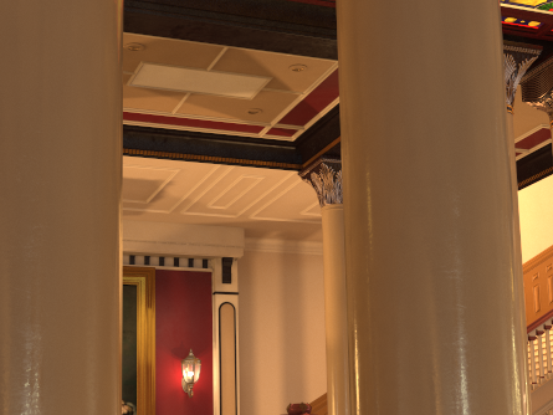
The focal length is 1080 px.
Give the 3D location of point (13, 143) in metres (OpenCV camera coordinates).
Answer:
(-0.43, -0.10, 1.80)

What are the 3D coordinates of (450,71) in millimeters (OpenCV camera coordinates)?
(343, -266, 2166)

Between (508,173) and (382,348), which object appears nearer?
(382,348)

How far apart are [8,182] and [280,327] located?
1542cm

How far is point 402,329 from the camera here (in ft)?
6.70

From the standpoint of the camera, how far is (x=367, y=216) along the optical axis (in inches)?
84.5

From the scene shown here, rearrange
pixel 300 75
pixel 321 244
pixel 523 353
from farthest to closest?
pixel 321 244 > pixel 300 75 > pixel 523 353

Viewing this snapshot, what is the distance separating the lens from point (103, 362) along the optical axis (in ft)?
5.91

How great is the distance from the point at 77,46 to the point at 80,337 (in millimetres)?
504

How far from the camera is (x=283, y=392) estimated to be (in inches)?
661

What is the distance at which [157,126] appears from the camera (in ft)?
38.7

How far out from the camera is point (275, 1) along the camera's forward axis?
8943 mm

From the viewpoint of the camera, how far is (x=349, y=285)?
7.16 ft

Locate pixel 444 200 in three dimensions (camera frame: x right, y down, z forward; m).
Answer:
(0.33, -0.01, 2.09)

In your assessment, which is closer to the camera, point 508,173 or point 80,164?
point 80,164

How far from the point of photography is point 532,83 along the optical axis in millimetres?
9831

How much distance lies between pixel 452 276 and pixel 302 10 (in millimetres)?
7192

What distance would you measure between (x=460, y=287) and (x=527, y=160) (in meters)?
11.6

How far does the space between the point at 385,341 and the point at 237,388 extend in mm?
14362

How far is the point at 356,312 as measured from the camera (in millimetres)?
2137

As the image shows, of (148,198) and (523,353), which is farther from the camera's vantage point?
(148,198)

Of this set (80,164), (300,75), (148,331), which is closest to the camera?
(80,164)

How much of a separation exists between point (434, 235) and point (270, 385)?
1494 centimetres
